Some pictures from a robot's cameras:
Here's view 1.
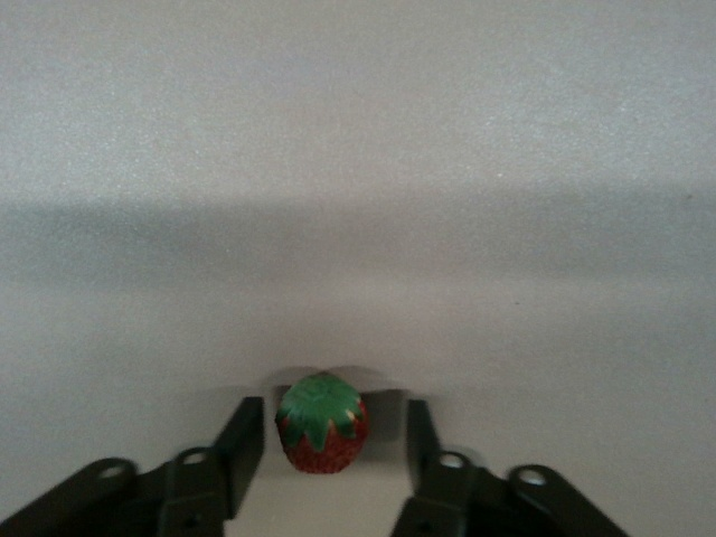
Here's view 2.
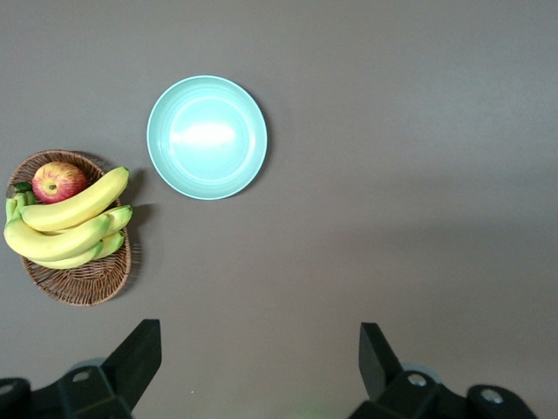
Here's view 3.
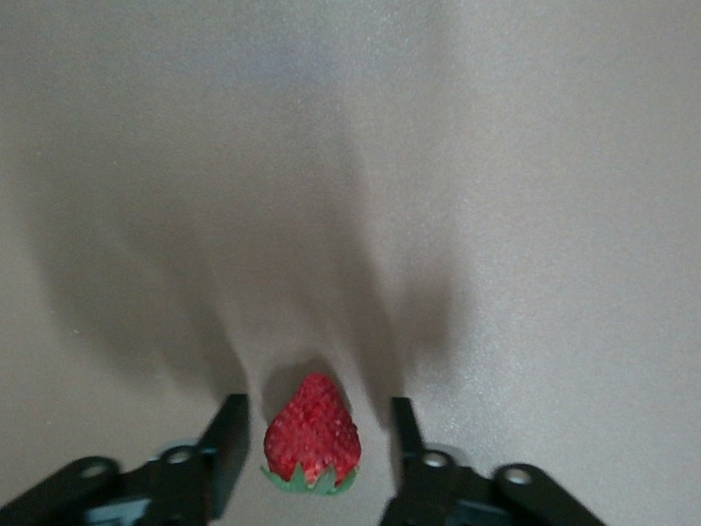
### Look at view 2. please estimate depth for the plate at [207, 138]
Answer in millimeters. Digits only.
566

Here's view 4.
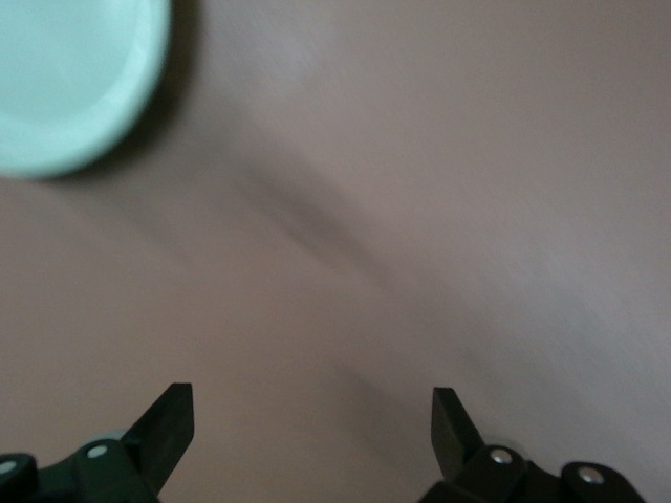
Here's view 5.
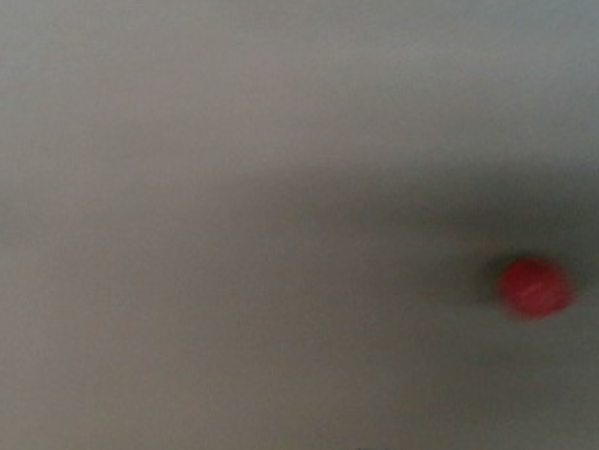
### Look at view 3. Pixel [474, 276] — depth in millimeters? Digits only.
147

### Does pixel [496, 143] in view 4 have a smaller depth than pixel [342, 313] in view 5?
yes

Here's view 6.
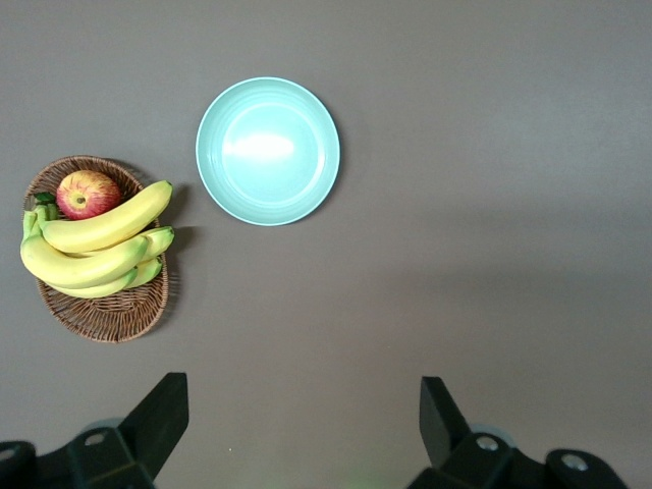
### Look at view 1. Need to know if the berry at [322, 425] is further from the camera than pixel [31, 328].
no

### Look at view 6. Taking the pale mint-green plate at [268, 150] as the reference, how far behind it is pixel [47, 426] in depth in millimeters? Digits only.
126

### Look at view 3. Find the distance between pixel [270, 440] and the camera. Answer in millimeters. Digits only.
137

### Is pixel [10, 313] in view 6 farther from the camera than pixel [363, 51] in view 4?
yes

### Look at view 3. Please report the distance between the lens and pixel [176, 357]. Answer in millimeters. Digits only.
156

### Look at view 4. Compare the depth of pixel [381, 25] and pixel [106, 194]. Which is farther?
pixel [106, 194]

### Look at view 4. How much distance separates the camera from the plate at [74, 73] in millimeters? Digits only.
240

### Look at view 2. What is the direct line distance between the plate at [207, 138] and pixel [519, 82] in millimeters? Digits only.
509

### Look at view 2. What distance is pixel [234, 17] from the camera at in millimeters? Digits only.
536

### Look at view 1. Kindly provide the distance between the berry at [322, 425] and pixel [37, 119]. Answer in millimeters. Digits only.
140

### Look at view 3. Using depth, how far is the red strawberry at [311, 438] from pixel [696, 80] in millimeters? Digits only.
156

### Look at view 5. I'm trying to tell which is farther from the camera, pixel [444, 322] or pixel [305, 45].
pixel [444, 322]

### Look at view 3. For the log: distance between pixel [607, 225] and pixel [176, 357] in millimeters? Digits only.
150

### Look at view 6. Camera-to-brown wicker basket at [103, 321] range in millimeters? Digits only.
611

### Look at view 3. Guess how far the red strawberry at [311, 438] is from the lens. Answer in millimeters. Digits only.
134

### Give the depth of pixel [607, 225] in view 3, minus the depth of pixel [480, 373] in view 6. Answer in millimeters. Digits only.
-468

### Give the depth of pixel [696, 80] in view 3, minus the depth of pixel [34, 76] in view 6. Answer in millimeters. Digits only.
-426

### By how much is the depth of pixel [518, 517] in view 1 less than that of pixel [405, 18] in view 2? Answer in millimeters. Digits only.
421

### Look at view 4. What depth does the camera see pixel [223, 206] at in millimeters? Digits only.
257

